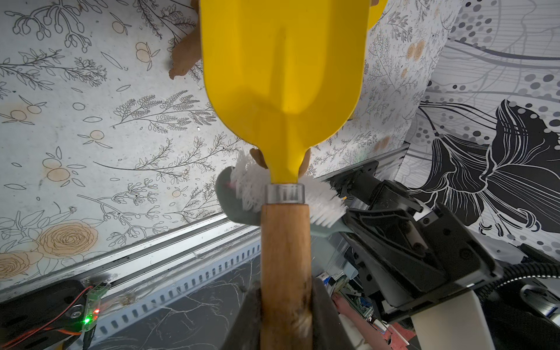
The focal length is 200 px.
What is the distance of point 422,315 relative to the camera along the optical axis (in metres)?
0.160

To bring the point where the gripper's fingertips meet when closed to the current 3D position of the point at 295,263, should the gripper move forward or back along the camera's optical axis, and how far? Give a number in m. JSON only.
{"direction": "back", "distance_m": 0.020}

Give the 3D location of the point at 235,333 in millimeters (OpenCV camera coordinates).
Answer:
(-16, 48, 64)

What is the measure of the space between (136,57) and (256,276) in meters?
0.403

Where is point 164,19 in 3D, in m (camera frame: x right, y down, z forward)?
(-0.097, -0.119, 0.160)

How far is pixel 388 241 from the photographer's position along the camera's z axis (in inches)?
5.70

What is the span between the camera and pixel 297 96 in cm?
9.2

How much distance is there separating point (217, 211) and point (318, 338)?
240mm

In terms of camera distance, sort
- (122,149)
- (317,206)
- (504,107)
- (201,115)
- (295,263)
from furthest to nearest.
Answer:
(504,107) → (201,115) → (122,149) → (317,206) → (295,263)

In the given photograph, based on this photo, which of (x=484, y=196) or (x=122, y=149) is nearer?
(x=122, y=149)

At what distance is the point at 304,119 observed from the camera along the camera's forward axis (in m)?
0.094

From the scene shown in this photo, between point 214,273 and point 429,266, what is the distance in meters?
0.313

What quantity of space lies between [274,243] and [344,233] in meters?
0.085

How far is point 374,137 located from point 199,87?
43.3cm

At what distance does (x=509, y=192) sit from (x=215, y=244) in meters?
0.764

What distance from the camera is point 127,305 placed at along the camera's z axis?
25.4 cm

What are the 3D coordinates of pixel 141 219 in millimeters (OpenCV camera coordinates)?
(-160, 46, 220)

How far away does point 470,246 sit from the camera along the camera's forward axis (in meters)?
0.144

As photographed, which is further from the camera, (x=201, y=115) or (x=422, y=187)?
(x=422, y=187)

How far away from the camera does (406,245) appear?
16.0cm

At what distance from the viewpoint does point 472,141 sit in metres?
0.569

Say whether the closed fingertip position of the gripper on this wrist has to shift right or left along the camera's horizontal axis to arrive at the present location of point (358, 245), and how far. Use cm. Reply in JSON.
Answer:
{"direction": "right", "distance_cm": 5.6}

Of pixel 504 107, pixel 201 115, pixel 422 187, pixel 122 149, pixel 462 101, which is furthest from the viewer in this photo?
pixel 422 187

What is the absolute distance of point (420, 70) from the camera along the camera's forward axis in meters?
0.487

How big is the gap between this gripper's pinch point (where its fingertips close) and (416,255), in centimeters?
11.0

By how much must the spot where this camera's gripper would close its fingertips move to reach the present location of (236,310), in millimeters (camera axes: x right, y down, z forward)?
(-104, 233, 346)

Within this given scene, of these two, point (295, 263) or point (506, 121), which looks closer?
point (295, 263)
